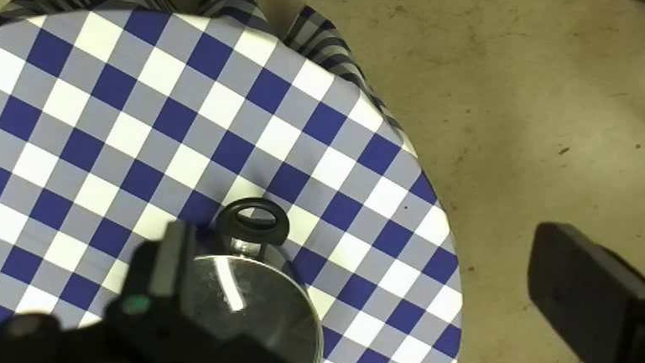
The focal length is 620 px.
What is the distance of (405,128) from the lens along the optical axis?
1595 millimetres

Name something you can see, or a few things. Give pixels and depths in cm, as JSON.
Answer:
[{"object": "lid", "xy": [257, 316], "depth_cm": 77.7}]

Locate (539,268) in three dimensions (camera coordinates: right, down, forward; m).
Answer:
(0.055, 0.022, 0.166)

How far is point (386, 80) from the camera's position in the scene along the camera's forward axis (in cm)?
154.2

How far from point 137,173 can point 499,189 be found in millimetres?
1196

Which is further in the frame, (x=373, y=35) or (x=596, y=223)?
(x=596, y=223)

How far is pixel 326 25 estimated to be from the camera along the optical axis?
1.035 metres

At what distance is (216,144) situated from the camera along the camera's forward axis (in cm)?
73.4

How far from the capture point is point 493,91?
1.606 m

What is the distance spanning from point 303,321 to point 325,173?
18.2 centimetres

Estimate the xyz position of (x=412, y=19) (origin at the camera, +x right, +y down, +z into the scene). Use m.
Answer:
(0.210, -0.387, 1.502)

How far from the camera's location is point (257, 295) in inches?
30.19

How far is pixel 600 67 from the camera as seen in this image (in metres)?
1.633

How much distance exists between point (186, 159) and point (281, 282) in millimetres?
190

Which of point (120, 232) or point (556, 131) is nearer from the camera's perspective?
point (120, 232)

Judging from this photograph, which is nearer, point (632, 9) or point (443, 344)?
point (443, 344)

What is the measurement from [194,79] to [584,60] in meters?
1.222

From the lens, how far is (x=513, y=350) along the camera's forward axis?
190.0 centimetres
